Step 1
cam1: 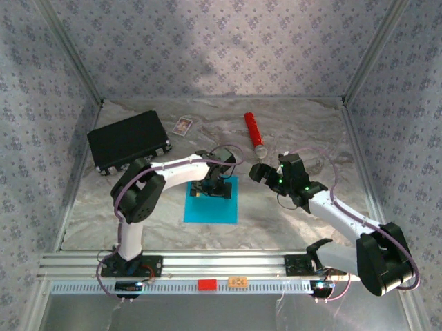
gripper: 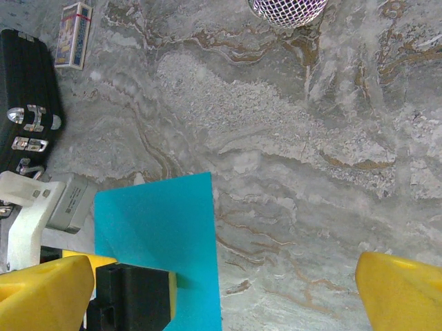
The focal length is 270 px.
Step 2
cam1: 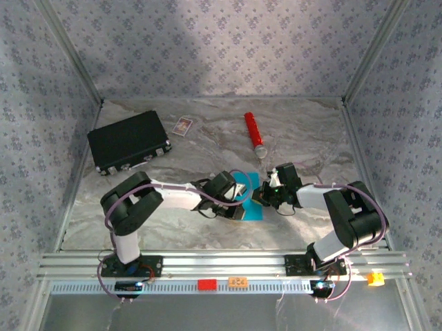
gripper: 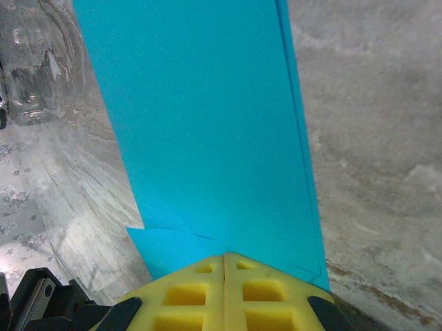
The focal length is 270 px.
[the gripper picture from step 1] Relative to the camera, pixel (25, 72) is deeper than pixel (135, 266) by 21.9 cm.
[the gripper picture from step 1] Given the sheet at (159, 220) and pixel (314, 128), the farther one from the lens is the sheet at (159, 220).
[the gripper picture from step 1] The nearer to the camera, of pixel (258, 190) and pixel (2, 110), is pixel (258, 190).
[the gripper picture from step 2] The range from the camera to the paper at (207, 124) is 8.0 cm.
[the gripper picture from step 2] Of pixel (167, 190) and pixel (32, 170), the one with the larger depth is pixel (32, 170).
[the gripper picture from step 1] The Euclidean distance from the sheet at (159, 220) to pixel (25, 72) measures 33.8 cm.
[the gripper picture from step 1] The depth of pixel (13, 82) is 38.0 cm.
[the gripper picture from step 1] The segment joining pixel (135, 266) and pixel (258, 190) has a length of 10.0 cm.
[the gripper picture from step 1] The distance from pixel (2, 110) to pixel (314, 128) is 41.6 cm.
